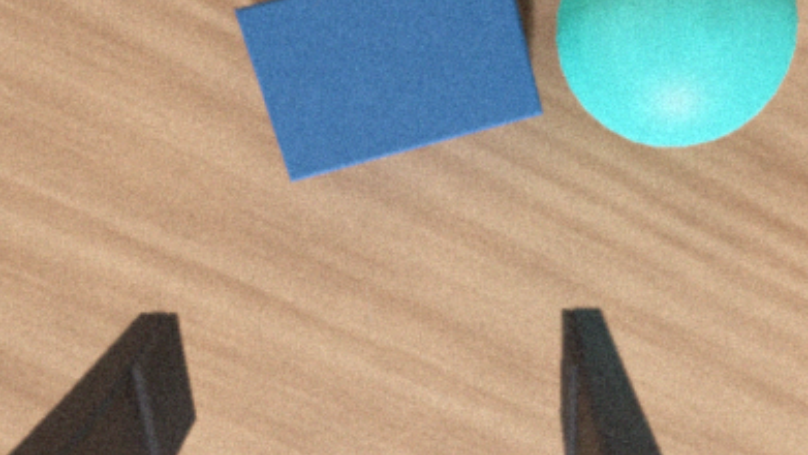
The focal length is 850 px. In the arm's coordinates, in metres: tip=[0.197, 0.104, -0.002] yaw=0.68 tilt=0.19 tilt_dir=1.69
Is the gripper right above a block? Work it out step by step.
Block: at (391, 61)
Going straight down, the gripper lands at: (386, 219)
Offset right in the image ≈ 0.004 m
Offset up in the image ≈ 0.039 m
Image right, in the arm's axes = (cos(yaw), sin(yaw)) = (cos(0.68), sin(0.68)) = (0.778, 0.629)
Image up, in the arm's axes = (-sin(yaw), cos(yaw)) = (-0.629, 0.778)
Move = offset right * image right + offset up * image up = 0.004 * (0.778, 0.629) + 0.039 * (-0.629, 0.778) = (-0.021, 0.033) m
Goal = tip + move = (0.197, 0.104) + (-0.021, 0.033) = (0.176, 0.137) m
Length of the move = sqrt((-0.021)^2 + 0.033^2) = 0.039 m
Lined up (within 0.02 m)? 0.039 >= 0.02, so no
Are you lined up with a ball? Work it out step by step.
Ball: at (676, 25)
Going straight down, the gripper lands at: (386, 219)
Offset right in the image ≈ 0.055 m
Offset up in the image ≈ 0.047 m
Image right, in the arm's axes = (cos(yaw), sin(yaw)) = (cos(0.68), sin(0.68)) = (0.778, 0.629)
Image up, in the arm's axes = (-sin(yaw), cos(yaw)) = (-0.629, 0.778)
Move = offset right * image right + offset up * image up = 0.055 * (0.778, 0.629) + 0.047 * (-0.629, 0.778) = (0.013, 0.071) m
Goal = tip + move = (0.197, 0.104) + (0.013, 0.071) = (0.210, 0.175) m
Length of the move = sqrt(0.013^2 + 0.071^2) = 0.072 m
Lined up (within 0.02 m)? 0.072 >= 0.02, so no
